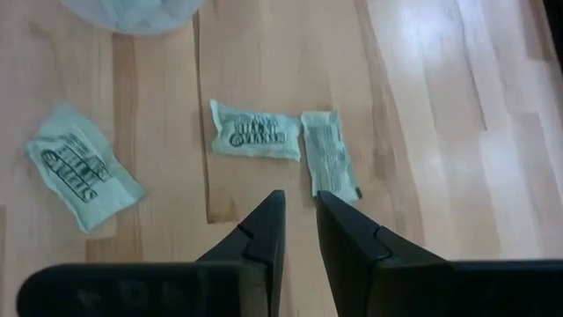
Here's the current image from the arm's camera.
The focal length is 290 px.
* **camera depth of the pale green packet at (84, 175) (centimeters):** 13.6
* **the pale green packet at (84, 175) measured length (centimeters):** 5.6
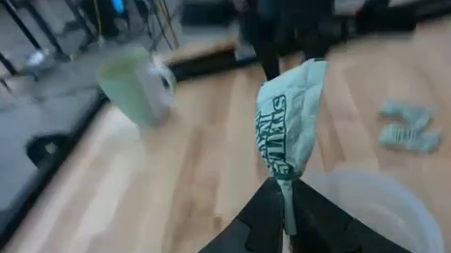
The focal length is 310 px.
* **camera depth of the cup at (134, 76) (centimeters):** 44.4
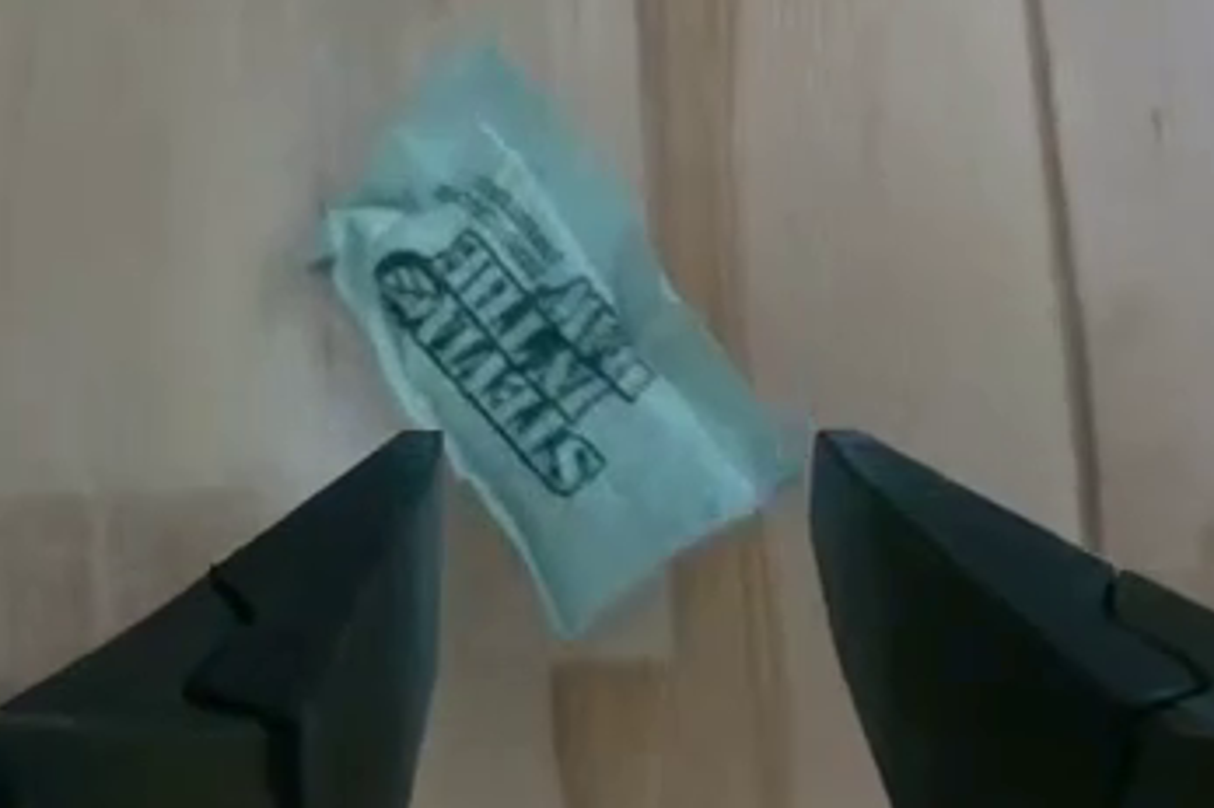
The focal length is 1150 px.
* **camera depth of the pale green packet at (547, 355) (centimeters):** 11.9
